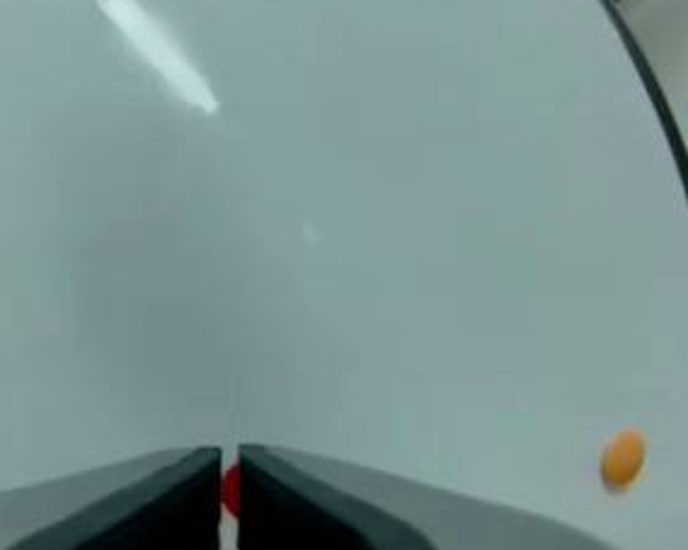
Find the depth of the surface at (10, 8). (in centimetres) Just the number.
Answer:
18.0
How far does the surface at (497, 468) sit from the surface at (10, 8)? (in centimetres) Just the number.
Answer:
47.6
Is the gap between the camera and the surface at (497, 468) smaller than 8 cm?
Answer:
No.
